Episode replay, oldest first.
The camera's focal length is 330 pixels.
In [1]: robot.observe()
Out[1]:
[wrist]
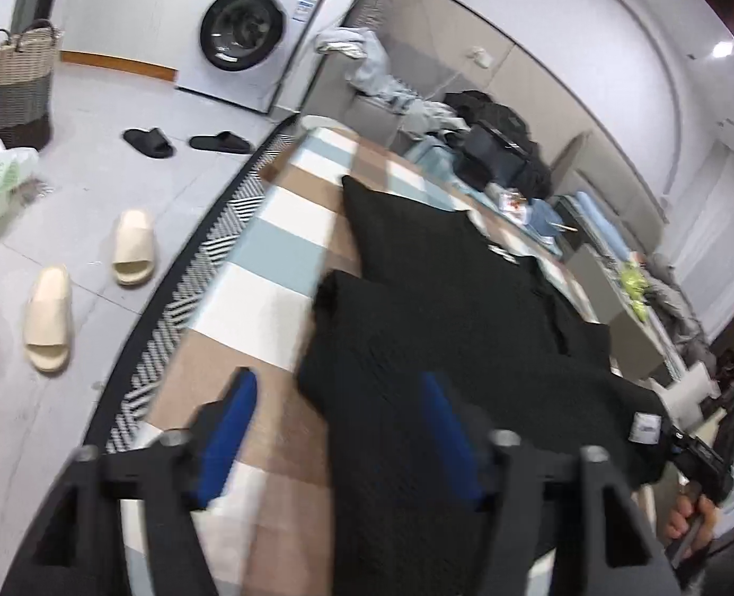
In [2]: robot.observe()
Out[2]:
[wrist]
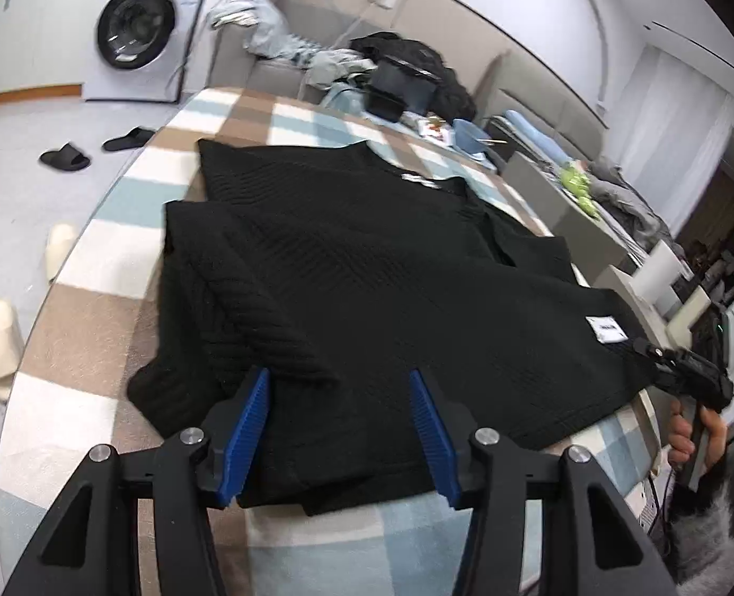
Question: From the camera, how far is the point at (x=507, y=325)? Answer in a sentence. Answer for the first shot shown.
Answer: Looking through the camera, the point at (x=507, y=325) is about 344 mm away.

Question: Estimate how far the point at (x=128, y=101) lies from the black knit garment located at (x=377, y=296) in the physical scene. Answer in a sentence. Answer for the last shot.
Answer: The point at (x=128, y=101) lies at a distance from the black knit garment located at (x=377, y=296) of about 1944 mm.

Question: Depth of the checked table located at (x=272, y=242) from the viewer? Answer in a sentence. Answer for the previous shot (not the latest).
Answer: Along the camera's viewing axis, the checked table located at (x=272, y=242) is 259 mm out.

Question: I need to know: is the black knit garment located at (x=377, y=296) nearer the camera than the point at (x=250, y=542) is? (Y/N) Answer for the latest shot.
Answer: N

